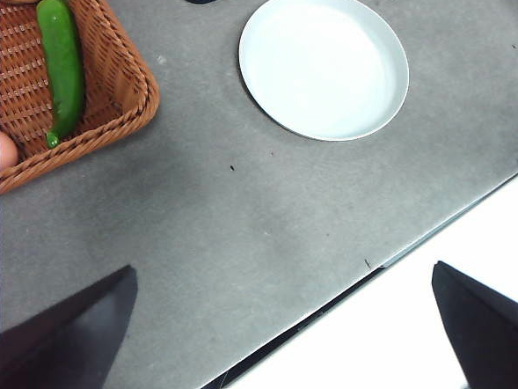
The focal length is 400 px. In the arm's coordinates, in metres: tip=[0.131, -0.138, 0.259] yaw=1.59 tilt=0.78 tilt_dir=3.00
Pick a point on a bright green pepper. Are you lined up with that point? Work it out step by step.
Bright green pepper: at (62, 68)
Where the gripper would land if lowered straight down: (243, 324)
Error right in the picture ≈ -0.170 m
Error up in the picture ≈ 0.207 m
Picture right, in the arm's axes = (cos(yaw), sin(yaw)) = (cos(1.59), sin(1.59)) = (-0.019, 1.000)
Picture up, in the arm's axes = (-sin(yaw), cos(yaw)) = (-1.000, -0.019)
Move = error right · picture right + error up · picture up = -0.170 · (-0.019, 1.000) + 0.207 · (-1.000, -0.019) = (-0.204, -0.174) m
Goal = tip + move = (0.131, -0.138) + (-0.204, -0.174) = (-0.073, -0.312) m
Length of the move = √((-0.204)² + (-0.174)²) = 0.268 m
Lined up (within 0.02 m)? 0.268 ≥ 0.02, so no
